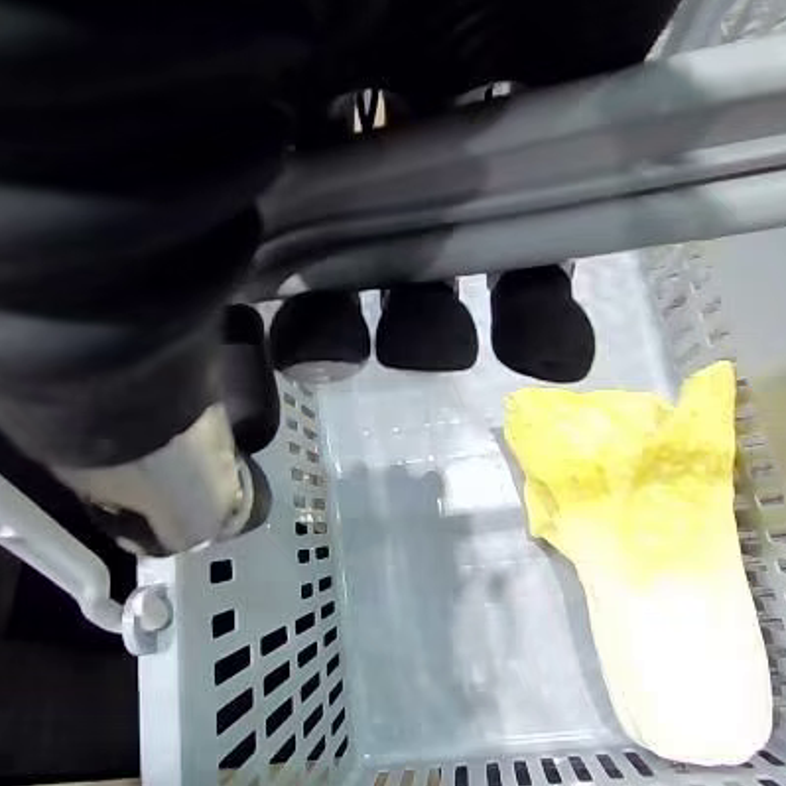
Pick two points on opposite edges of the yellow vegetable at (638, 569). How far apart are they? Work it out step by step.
Real size ~ 16.1 cm
Endpoints: (618, 392), (659, 752)
Size in pixels = sqrt((659 - 618)**2 + (752 - 392)**2) = 362 px
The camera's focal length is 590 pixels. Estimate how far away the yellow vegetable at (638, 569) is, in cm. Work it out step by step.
Distance from the camera = focal length * real size / size in pixels = 590 * 16.1 / 362 = 26.2 cm
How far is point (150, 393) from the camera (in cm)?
6.5
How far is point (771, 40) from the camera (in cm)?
7.3
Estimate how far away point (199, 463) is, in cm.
8.1
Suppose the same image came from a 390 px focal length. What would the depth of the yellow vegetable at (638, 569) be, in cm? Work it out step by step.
Distance from the camera = focal length * real size / size in pixels = 390 * 16.1 / 362 = 17.3 cm
